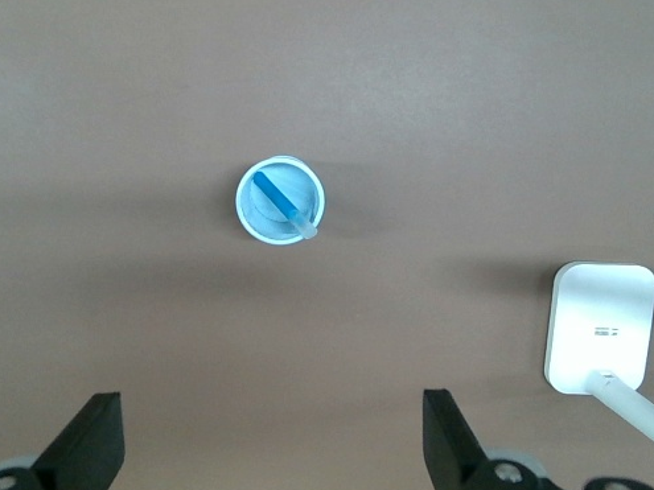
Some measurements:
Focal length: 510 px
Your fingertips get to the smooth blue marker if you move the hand 0.6 cm to the right, 1.3 cm up and 35.9 cm forward.
